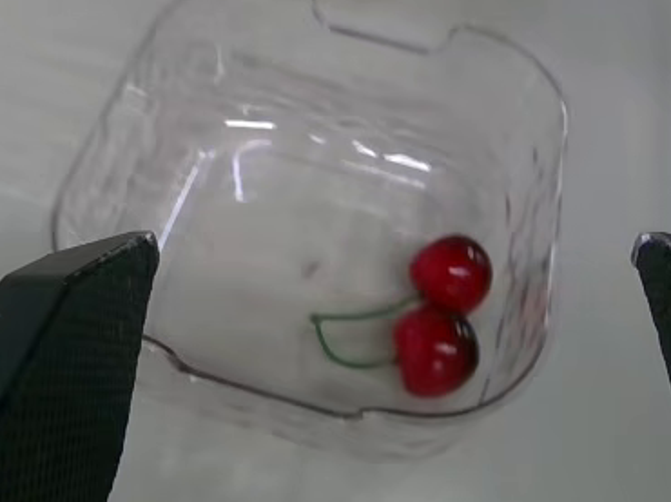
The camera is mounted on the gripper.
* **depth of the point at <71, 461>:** 7.2 centimeters.
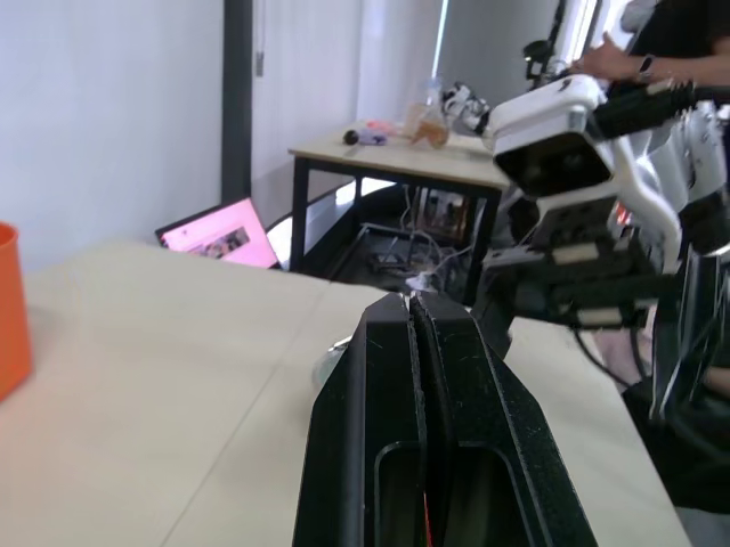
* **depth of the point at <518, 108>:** 19.3 centimeters.
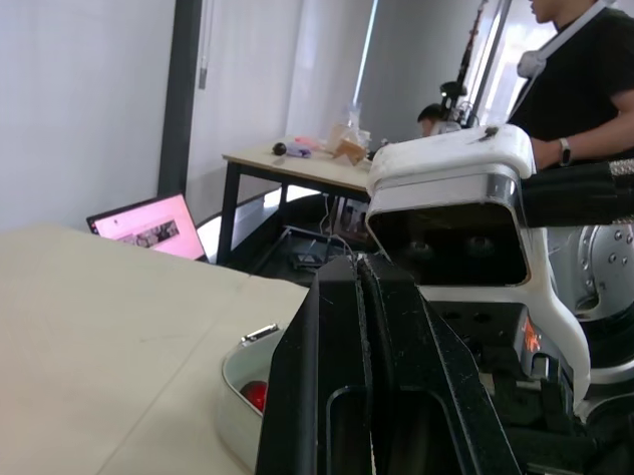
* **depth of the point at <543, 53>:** 98.3 centimeters.
